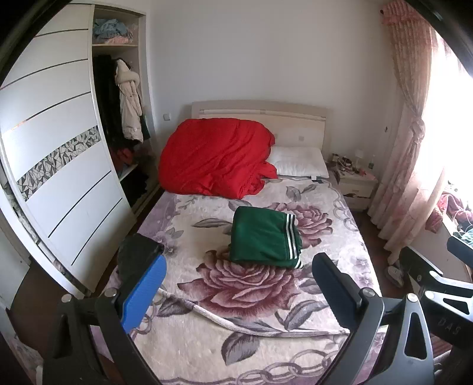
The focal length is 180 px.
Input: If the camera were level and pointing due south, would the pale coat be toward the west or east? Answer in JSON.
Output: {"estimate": "east"}
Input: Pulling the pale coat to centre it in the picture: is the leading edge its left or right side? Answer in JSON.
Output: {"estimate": "right"}
